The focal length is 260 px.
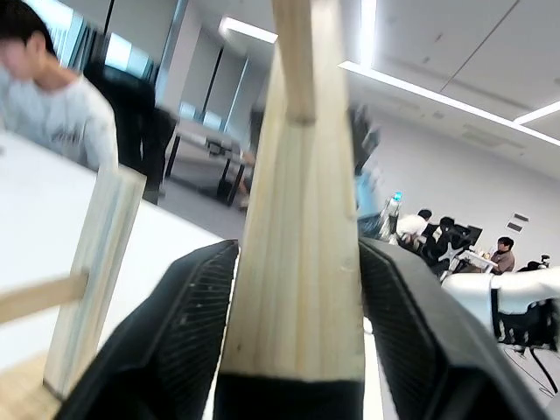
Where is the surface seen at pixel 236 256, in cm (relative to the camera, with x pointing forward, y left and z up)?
(9.4, 1.9, -1.0)

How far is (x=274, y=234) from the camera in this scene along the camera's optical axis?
0.093 metres

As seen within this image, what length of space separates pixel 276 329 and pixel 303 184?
5.2cm

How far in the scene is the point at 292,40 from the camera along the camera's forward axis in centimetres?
8.6

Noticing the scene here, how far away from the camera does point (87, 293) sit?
0.226 meters

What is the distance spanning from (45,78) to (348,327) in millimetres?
1278

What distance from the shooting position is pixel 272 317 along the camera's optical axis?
81mm

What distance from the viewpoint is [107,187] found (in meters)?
0.223

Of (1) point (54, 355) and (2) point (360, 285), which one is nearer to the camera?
(2) point (360, 285)

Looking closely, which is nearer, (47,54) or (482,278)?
(482,278)

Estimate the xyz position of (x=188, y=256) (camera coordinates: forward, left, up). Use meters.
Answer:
(0.084, 0.032, -0.009)

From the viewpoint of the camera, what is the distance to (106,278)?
0.737ft

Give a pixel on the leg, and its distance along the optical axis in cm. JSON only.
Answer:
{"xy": [303, 262], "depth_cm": 8.8}

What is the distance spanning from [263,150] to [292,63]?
33 millimetres

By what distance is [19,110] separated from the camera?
2.974ft

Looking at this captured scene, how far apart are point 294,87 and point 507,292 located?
1.112 feet

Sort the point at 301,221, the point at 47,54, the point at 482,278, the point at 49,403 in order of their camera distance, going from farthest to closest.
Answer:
the point at 47,54, the point at 482,278, the point at 49,403, the point at 301,221

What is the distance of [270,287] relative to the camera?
8.5 centimetres
